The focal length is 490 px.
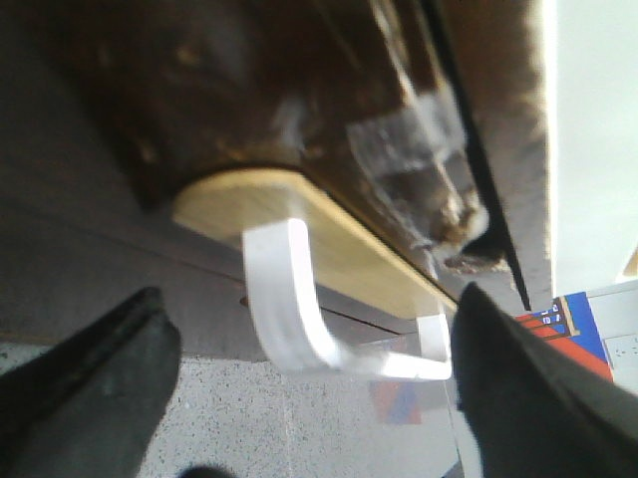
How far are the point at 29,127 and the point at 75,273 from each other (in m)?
0.07

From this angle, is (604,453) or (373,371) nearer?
(604,453)

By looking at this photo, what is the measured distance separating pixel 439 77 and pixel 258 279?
0.183 feet

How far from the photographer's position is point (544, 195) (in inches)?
5.05

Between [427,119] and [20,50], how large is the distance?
0.06 m

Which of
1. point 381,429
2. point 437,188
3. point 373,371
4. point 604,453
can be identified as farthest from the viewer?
point 381,429

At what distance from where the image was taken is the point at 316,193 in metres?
0.10

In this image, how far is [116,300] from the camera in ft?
0.51

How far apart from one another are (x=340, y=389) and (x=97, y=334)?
439 millimetres

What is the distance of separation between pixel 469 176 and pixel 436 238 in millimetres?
36

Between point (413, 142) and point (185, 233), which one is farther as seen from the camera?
point (185, 233)

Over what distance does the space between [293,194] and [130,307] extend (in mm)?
39

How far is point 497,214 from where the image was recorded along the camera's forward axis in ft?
0.44

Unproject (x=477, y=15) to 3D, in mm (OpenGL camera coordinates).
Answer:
(21, 27, -65)

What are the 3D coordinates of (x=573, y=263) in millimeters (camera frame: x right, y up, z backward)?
(111, -20, -216)

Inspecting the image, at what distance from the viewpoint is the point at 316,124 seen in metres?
0.08

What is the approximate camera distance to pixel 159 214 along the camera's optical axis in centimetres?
10.4

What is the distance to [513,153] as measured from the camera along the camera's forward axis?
102 millimetres

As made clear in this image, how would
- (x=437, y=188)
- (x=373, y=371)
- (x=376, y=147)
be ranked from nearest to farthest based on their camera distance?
(x=376, y=147) → (x=437, y=188) → (x=373, y=371)

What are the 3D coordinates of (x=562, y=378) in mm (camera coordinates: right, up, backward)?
(38, -25, -77)

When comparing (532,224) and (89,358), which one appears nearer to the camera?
(89,358)

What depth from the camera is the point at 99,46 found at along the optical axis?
6.1 cm

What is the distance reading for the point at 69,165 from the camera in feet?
0.28
